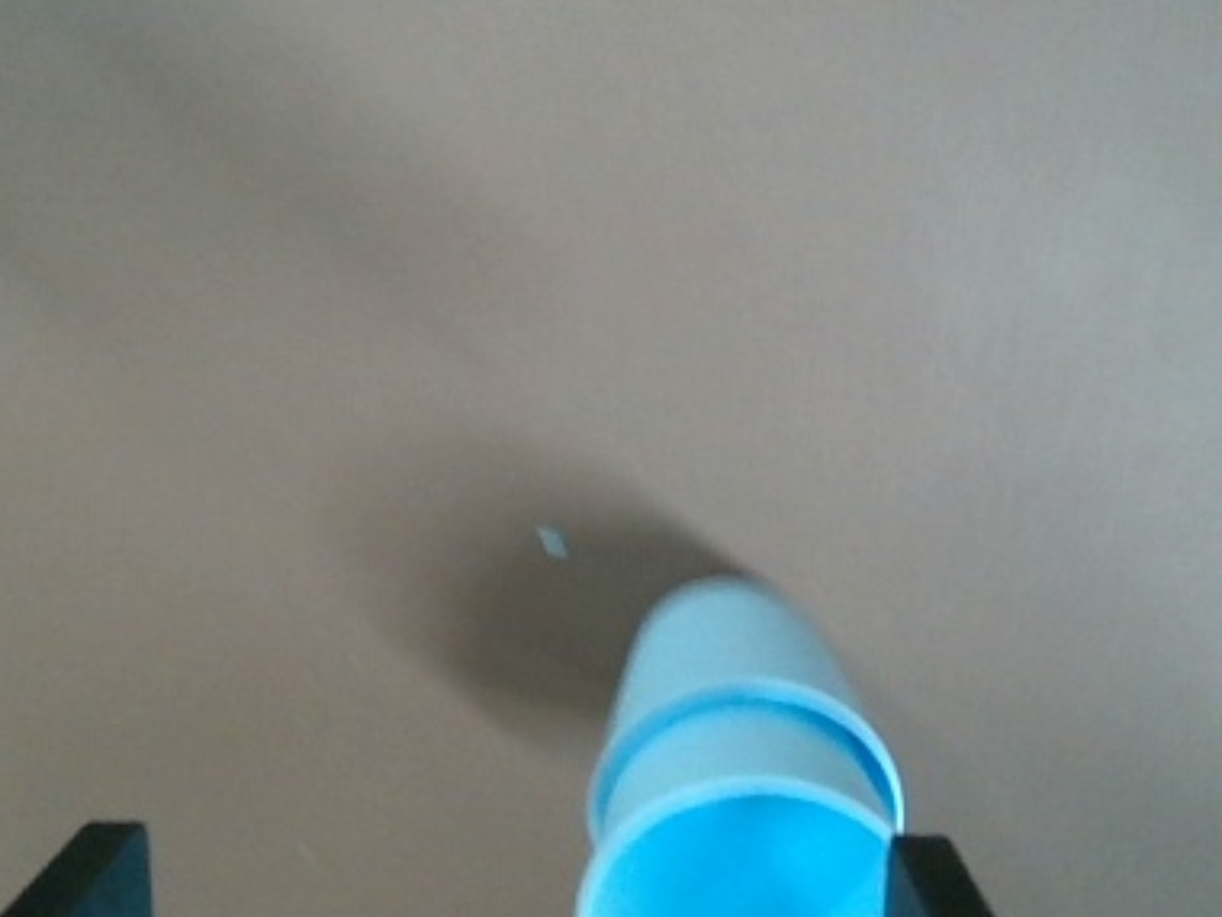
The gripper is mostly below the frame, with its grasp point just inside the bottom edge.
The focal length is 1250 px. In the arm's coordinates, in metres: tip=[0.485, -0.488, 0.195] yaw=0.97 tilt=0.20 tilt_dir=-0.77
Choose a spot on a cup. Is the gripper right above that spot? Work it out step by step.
Cup: pixel (750, 786)
Where the gripper would land: (584, 452)
Offset right in the image ≈ 0.038 m
Offset up in the image ≈ -0.037 m
Image right, in the arm's axes = (cos(yaw), sin(yaw)) = (cos(0.97), sin(0.97)) = (0.565, 0.825)
Image up, in the arm's axes = (-sin(yaw), cos(yaw)) = (-0.825, 0.565)
Move = offset right × image right + offset up × image up = 0.038 × (0.565, 0.825) + (-0.037) × (-0.825, 0.565) = (0.052, 0.010) m
Goal = tip + move = (0.485, -0.488) + (0.052, 0.010) = (0.537, -0.478) m
Length of the move = √(0.052² + 0.010²) = 0.053 m
Lined up (within 0.02 m)? 0.053 ≥ 0.02, so no
